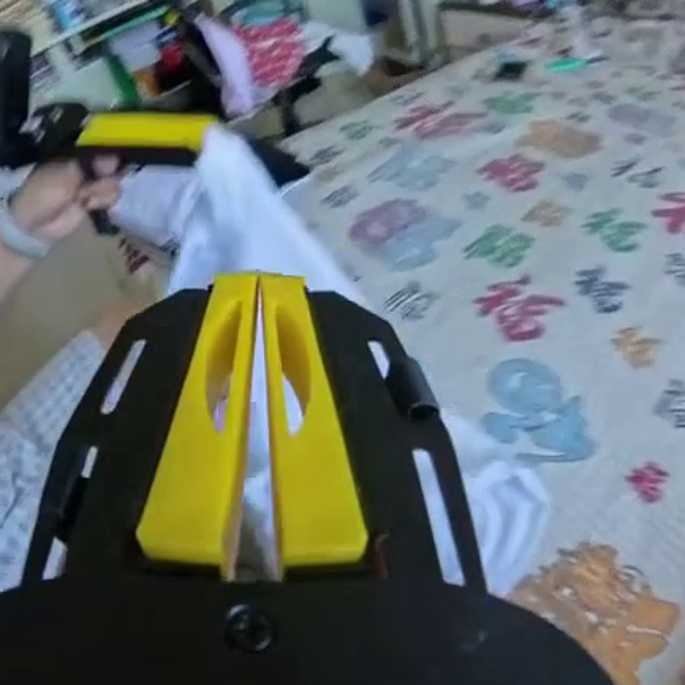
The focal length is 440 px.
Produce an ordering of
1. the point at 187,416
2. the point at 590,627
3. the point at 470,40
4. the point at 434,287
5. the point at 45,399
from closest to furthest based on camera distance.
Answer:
the point at 187,416 < the point at 590,627 < the point at 45,399 < the point at 434,287 < the point at 470,40

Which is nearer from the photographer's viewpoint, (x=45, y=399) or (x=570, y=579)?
(x=570, y=579)

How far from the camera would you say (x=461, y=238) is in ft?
2.302

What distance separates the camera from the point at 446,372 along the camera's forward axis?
1.812 feet

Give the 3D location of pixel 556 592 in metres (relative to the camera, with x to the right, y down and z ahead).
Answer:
(0.213, 0.241, 0.379)

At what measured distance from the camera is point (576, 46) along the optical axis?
1.139 m

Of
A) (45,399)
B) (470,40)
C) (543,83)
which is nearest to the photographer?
(45,399)

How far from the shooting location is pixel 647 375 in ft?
1.607

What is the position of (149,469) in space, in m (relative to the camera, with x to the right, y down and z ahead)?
(-0.031, 0.022, 0.068)

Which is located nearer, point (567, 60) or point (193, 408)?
point (193, 408)

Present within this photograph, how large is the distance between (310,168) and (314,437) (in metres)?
0.953

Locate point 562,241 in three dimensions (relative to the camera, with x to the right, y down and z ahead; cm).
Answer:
(35.2, -14.9, 65.8)

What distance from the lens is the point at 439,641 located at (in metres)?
0.050

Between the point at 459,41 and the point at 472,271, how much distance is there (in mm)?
1734

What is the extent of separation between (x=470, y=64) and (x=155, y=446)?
1.519 m

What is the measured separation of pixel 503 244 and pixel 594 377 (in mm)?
262

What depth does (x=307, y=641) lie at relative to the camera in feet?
0.158

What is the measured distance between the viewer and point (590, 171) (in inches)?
30.09

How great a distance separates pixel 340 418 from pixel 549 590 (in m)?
0.428

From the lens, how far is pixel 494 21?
1.547 meters

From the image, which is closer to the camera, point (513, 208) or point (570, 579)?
point (570, 579)

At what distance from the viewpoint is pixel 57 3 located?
5.222 feet

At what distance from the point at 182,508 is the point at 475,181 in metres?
0.854
